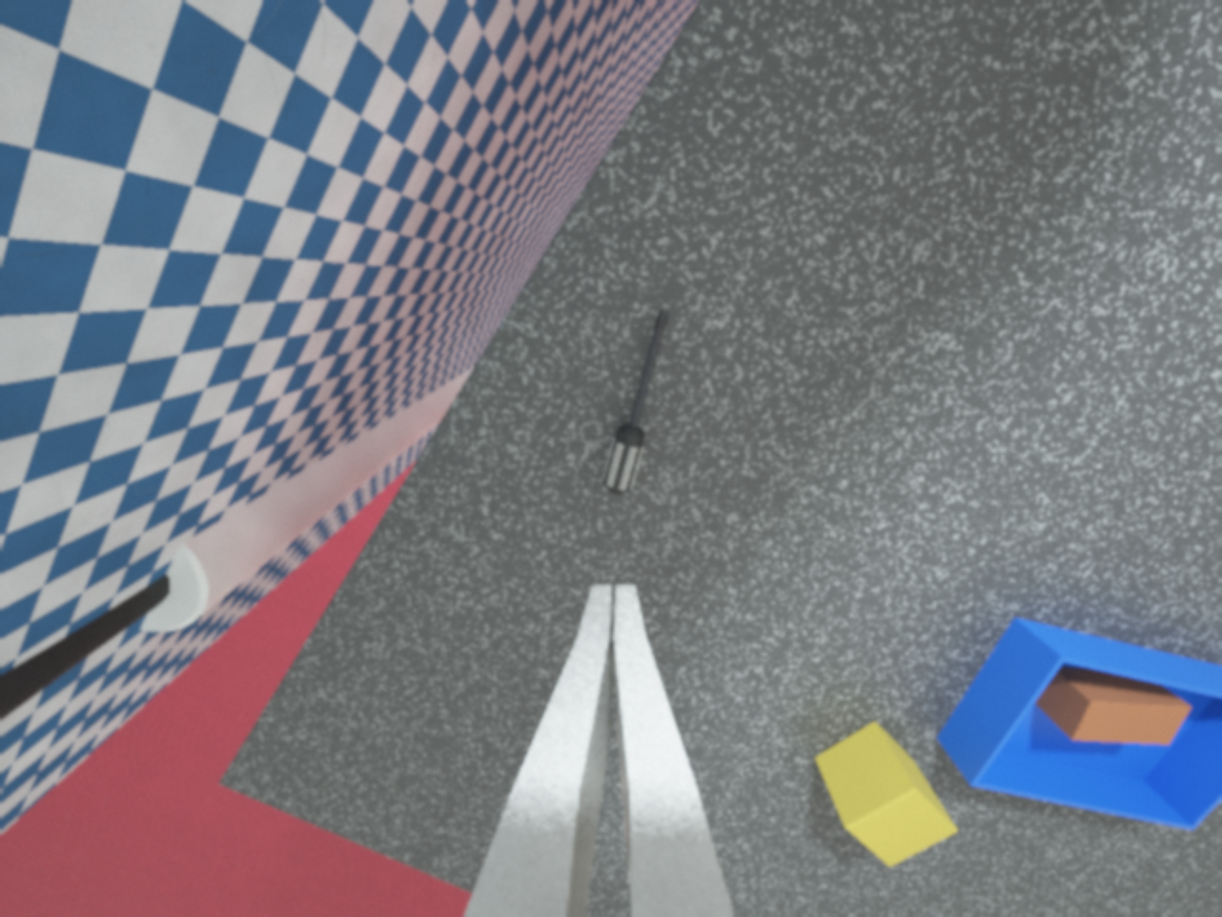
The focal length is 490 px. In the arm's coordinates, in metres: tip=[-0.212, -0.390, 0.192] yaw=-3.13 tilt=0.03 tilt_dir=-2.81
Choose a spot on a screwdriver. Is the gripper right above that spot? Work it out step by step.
Screwdriver: pixel (631, 432)
Where the gripper would land: (613, 421)
Error right in the picture ~ 0.011 m
Error up in the picture ~ -0.002 m
Picture right, in the arm's axes = (cos(yaw), sin(yaw)) = (cos(-3.13), sin(-3.13)) = (-1.000, -0.012)
Picture up, in the arm's axes = (-sin(yaw), cos(yaw)) = (0.012, -1.000)
Move = error right * picture right + error up * picture up = 0.011 * (-1.000, -0.012) + (-0.002) * (0.012, -1.000) = (-0.011, 0.002) m
Goal = tip + move = (-0.212, -0.390) + (-0.011, 0.002) = (-0.223, -0.388) m
Distance to move = sqrt((-0.011)**2 + 0.002**2) = 0.011 m
Lined up (within 0.02 m)? 0.011 < 0.02, so yes
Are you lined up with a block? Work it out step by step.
Block: pixel (1112, 707)
Where the gripper would land: (613, 421)
Error right in the picture ~ 0.336 m
Error up in the picture ~ -0.199 m
Picture right, in the arm's axes = (cos(yaw), sin(yaw)) = (cos(-3.13), sin(-3.13)) = (-1.000, -0.012)
Picture up, in the arm's axes = (-sin(yaw), cos(yaw)) = (0.012, -1.000)
Move = error right * picture right + error up * picture up = 0.336 * (-1.000, -0.012) + (-0.199) * (0.012, -1.000) = (-0.338, 0.195) m
Goal = tip + move = (-0.212, -0.390) + (-0.338, 0.195) = (-0.550, -0.195) m
Distance to move = sqrt((-0.338)**2 + 0.195**2) = 0.390 m
Lined up (within 0.02 m)? 0.390 >= 0.02, so no
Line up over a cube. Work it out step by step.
Cube: pixel (883, 795)
Where the gripper would land: (613, 421)
Error right in the picture ~ 0.184 m
Error up in the picture ~ -0.261 m
Picture right, in the arm's axes = (cos(yaw), sin(yaw)) = (cos(-3.13), sin(-3.13)) = (-1.000, -0.012)
Picture up, in the arm's axes = (-sin(yaw), cos(yaw)) = (0.012, -1.000)
Move = error right * picture right + error up * picture up = 0.184 * (-1.000, -0.012) + (-0.261) * (0.012, -1.000) = (-0.187, 0.259) m
Goal = tip + move = (-0.212, -0.390) + (-0.187, 0.259) = (-0.399, -0.131) m
Distance to move = sqrt((-0.187)**2 + 0.259**2) = 0.319 m
Lined up already (within 0.02 m)? 0.319 >= 0.02, so no
